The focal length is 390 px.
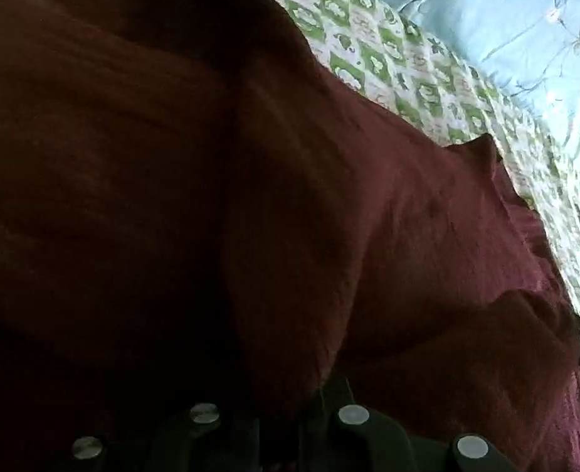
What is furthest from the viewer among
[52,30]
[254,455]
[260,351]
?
[52,30]

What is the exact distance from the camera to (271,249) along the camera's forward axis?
11.4 centimetres

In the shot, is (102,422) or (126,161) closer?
(102,422)

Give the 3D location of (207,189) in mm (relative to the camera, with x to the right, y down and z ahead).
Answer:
(-27, -15, 125)

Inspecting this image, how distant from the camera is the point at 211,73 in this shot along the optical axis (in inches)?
6.25

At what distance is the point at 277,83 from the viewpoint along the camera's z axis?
0.16 meters

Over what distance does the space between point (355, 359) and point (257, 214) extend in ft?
0.22

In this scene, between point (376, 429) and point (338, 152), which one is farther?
point (338, 152)

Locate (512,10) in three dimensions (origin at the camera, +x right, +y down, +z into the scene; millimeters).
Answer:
(326, -326, 427)

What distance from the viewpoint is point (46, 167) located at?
93 millimetres

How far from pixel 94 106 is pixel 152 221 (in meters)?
0.05

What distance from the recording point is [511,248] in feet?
0.84

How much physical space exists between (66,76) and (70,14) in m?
0.05

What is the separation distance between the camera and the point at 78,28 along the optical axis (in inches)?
5.00

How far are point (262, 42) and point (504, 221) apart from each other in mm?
227

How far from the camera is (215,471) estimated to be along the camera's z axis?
0.220 ft

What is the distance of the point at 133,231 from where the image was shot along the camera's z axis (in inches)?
3.95

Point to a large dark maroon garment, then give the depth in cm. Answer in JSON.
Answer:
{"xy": [135, 169], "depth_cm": 11.2}
